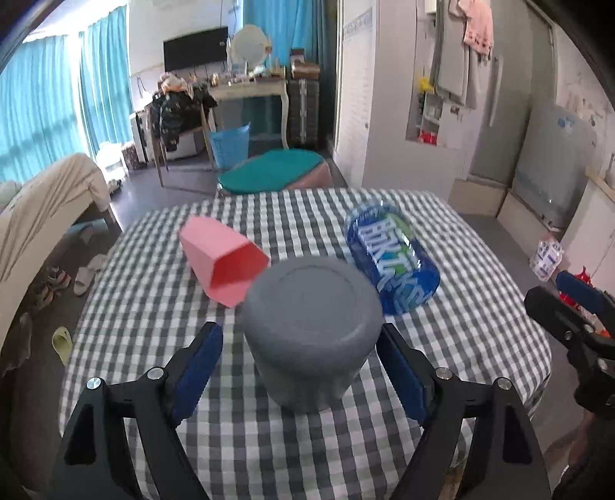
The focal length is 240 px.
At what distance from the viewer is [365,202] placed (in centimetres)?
36.0

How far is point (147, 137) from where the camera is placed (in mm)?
1854

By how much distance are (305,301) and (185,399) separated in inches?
2.55

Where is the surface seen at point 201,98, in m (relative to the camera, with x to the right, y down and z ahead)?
(-0.693, -1.174, 1.278)

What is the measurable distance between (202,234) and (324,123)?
7.427 feet

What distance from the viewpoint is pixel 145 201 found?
147.5 centimetres

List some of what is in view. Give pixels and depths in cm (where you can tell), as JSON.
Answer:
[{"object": "teal stool", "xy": [273, 177], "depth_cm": 54.0}, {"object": "grey cup", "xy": [313, 331], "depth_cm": 9.4}, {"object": "blue plastic bottle", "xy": [392, 258], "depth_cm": 18.4}, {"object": "pink cup", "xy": [223, 262]}, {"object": "checked tablecloth", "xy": [308, 442], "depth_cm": 13.4}]

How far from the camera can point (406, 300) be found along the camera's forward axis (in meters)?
0.199

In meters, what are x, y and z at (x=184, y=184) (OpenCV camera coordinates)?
(-0.899, -0.618, 1.629)

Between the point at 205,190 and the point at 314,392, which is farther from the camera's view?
the point at 205,190

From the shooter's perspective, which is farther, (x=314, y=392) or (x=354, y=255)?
(x=354, y=255)

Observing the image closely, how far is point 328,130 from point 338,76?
63.5cm

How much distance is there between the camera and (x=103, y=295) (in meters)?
0.220

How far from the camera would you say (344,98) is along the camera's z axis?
1382mm

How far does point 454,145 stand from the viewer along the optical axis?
3.304 ft

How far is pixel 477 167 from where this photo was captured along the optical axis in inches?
44.43

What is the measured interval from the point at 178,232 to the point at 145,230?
67mm

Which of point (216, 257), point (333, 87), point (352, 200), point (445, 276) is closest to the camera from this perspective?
point (216, 257)
